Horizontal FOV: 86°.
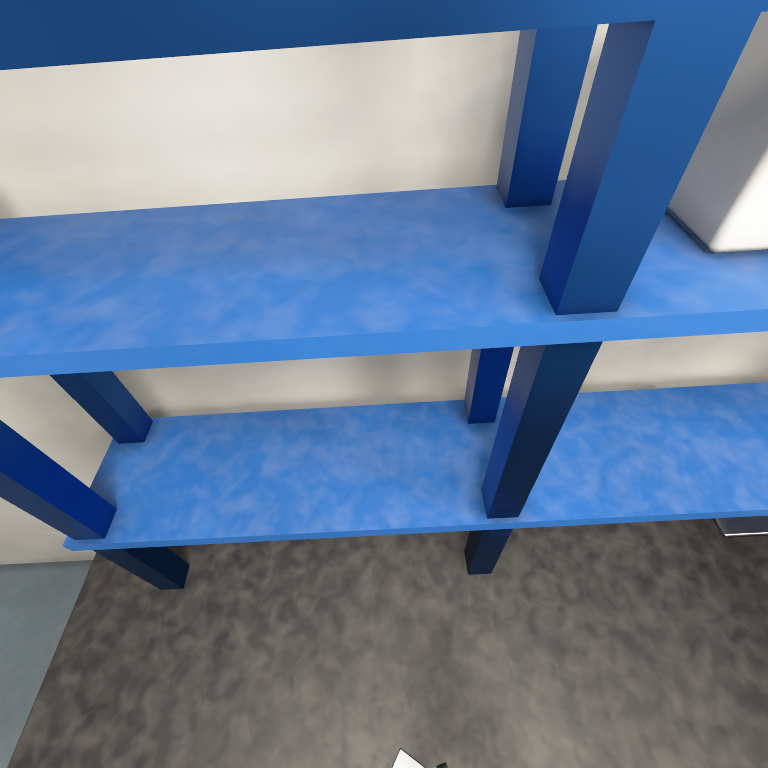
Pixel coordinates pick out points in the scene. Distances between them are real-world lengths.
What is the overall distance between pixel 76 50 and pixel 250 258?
26.5 cm

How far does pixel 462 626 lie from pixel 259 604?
0.51m

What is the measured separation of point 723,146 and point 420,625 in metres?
1.03

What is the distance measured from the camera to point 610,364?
3.337 ft

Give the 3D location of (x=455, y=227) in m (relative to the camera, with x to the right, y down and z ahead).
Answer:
(0.091, -0.199, 0.522)

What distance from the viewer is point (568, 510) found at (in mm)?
786

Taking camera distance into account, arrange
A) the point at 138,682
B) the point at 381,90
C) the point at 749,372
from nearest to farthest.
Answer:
1. the point at 381,90
2. the point at 138,682
3. the point at 749,372

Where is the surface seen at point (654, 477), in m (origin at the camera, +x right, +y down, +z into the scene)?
(0.539, 0.186, 0.820)

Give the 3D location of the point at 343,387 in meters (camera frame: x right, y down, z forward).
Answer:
(-0.104, 0.009, 1.052)

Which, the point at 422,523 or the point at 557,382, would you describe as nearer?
the point at 557,382

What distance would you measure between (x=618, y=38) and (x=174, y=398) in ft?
3.57

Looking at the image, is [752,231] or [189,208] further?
[189,208]

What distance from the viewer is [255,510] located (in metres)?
0.82

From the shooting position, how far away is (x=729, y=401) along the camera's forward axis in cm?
92.8

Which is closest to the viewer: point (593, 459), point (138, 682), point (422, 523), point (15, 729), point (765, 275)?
point (765, 275)

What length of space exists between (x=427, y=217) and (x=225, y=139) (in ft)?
1.09

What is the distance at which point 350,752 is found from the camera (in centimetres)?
84.8

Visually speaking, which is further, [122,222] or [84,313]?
[122,222]

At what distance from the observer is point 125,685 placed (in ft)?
3.09

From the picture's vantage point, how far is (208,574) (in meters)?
1.09

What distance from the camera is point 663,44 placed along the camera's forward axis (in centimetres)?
24.6

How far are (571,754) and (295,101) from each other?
1273 millimetres

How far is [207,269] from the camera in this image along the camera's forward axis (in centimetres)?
49.1
